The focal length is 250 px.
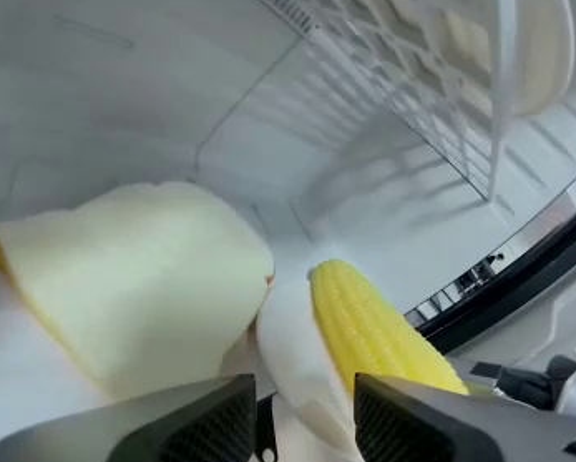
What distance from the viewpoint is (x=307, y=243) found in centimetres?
26.7

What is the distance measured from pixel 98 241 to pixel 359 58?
21.2 cm

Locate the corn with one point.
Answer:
(377, 329)

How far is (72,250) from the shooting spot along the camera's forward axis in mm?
87

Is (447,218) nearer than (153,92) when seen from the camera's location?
No

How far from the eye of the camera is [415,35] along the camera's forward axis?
0.268 ft

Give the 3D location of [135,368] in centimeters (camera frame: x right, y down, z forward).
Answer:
(-5.8, 5.0, 7.9)

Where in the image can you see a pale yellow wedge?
(130, 280)

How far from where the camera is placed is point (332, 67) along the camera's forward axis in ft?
0.694

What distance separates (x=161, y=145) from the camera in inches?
7.69

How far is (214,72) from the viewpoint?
6.87 inches

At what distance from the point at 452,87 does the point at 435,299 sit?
0.678 feet

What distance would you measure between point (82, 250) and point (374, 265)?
10.07 inches

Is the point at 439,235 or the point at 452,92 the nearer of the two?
the point at 452,92

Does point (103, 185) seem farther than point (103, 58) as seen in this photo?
Yes

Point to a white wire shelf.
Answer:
(385, 22)

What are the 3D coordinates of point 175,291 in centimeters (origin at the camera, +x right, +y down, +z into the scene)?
(-5.3, 2.8, 11.0)

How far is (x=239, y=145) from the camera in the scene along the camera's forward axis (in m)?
0.235

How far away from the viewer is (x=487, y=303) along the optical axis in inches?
7.35

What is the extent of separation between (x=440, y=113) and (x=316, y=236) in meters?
0.186
